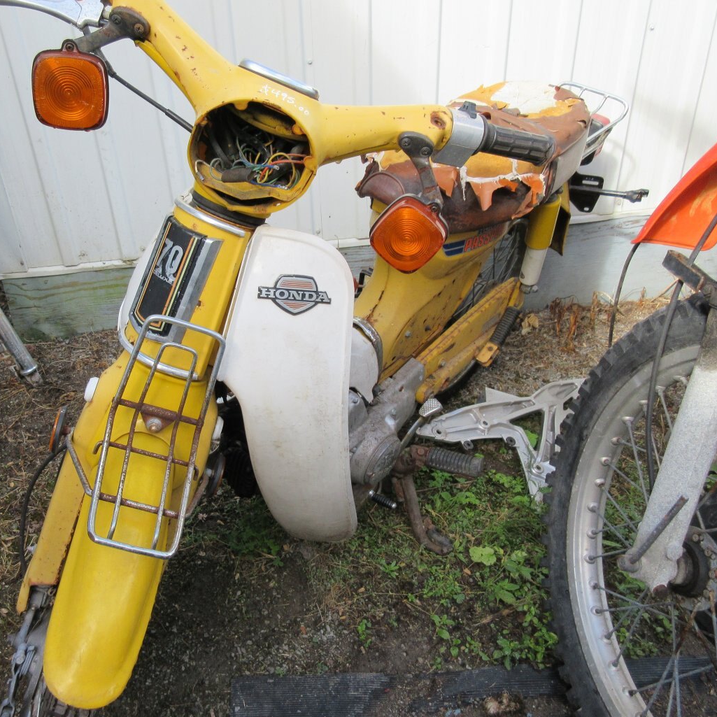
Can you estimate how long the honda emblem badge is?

Measured end to end, the honda emblem badge is approximately 10.0 centimetres.

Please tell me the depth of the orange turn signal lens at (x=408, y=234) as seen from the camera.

The distance from the camera to the orange turn signal lens at (x=408, y=234) comes out to 106.7 centimetres.

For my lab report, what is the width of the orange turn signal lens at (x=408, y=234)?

For the orange turn signal lens at (x=408, y=234), the width is 9.8 centimetres.

